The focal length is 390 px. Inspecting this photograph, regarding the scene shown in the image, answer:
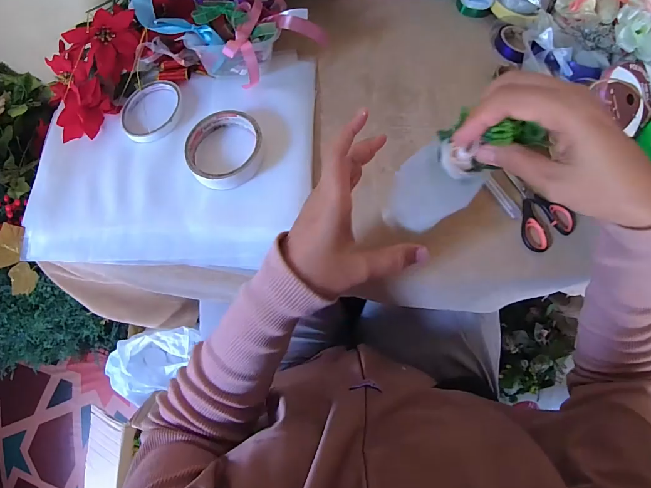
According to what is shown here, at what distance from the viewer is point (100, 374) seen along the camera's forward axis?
863 millimetres

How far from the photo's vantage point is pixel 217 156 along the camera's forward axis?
1.300 ft

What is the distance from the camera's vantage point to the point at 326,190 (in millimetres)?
270

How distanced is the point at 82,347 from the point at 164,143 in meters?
0.688

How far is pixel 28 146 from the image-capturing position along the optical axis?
2.326 feet

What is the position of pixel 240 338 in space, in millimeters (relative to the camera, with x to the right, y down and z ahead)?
(-66, 73, 286)

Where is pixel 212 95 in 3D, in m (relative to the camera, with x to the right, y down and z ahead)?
(-0.141, -0.176, 0.429)

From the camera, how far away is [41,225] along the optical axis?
1.235ft

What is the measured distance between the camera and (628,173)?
0.164 meters

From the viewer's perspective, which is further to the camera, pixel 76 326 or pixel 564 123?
pixel 76 326

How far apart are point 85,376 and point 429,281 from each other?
0.960 m

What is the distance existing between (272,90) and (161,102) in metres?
0.140

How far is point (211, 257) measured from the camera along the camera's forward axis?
14.76 inches

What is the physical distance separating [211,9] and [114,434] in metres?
0.775

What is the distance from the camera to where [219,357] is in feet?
0.975

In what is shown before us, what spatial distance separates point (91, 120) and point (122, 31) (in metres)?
0.118

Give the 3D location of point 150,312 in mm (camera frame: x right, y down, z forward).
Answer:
(-327, 133, 662)

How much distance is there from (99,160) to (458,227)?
427 millimetres

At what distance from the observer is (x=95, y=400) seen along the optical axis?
84.8 centimetres
